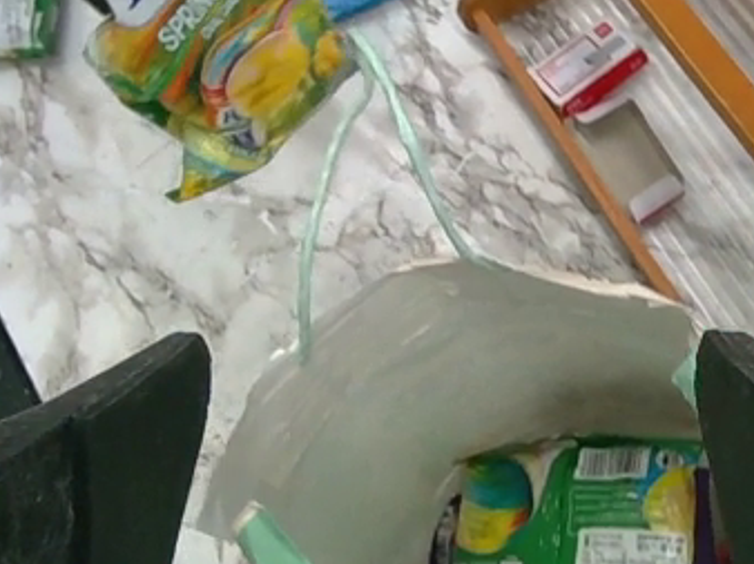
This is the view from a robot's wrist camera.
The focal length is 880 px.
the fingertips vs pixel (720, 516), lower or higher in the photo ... higher
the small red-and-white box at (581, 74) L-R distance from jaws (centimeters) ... right by 7
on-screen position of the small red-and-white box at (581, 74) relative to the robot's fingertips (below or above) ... above
